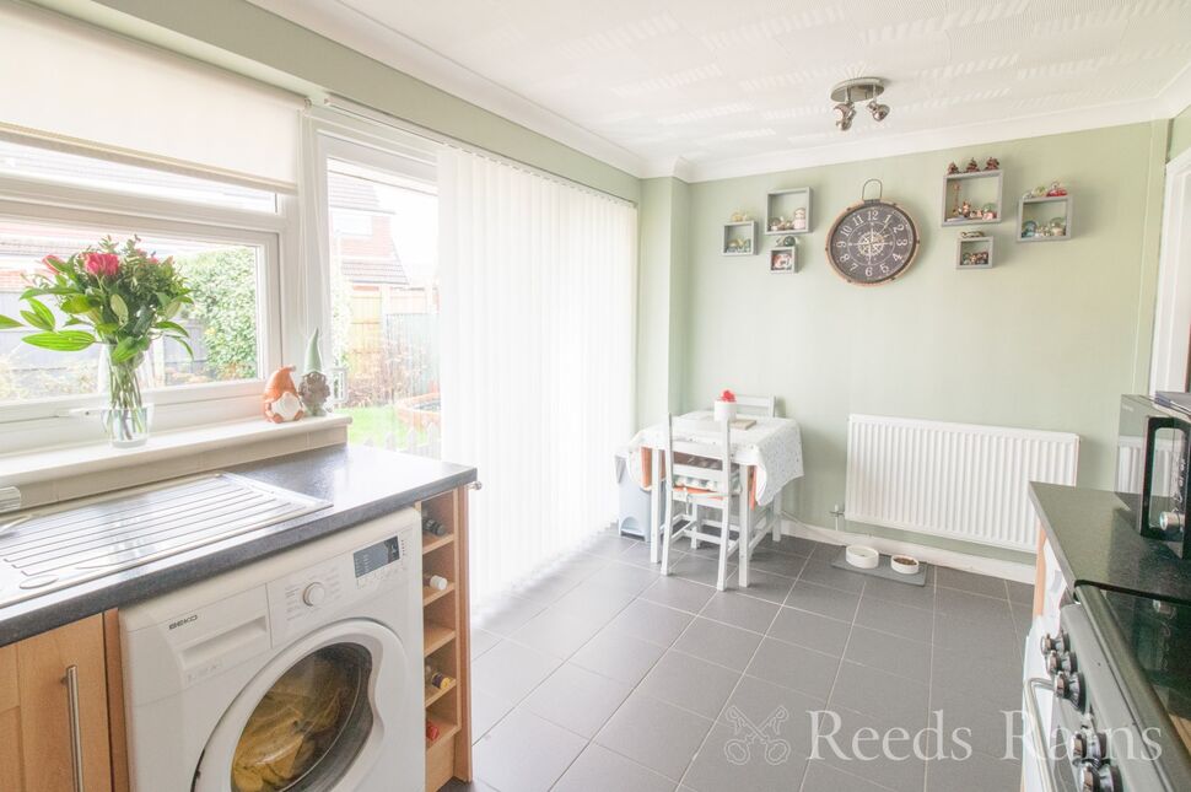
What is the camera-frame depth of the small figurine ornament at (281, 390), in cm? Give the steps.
Opposite edges: (283, 365), (283, 422)
Actual size across the line of sight ≈ 18.6 cm
Apparent size = 422 − 365 = 57 px
Focal length ≈ 590 px
Depth = focal length × actual size / apparent size = 590 × 18.6 / 57 = 192.5 cm
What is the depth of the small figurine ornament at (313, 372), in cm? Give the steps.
Opposite edges: (311, 334), (326, 413)
Actual size across the line of sight ≈ 27.7 cm
Apparent size = √((326 − 311)² + (413 − 334)²) = 80 px
Depth = focal length × actual size / apparent size = 590 × 27.7 / 80 = 204.3 cm
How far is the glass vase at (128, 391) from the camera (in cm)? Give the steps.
Opposite edges: (106, 347), (117, 448)
Actual size across the line of sight ≈ 27.4 cm
Apparent size = √((117 − 106)² + (448 − 347)²) = 102 px
Depth = focal length × actual size / apparent size = 590 × 27.4 / 102 = 158.5 cm
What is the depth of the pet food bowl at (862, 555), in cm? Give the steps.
Opposite edges: (844, 557), (879, 557)
Actual size across the line of sight ≈ 20.2 cm
Apparent size = 879 − 844 = 35 px
Depth = focal length × actual size / apparent size = 590 × 20.2 / 35 = 340.5 cm
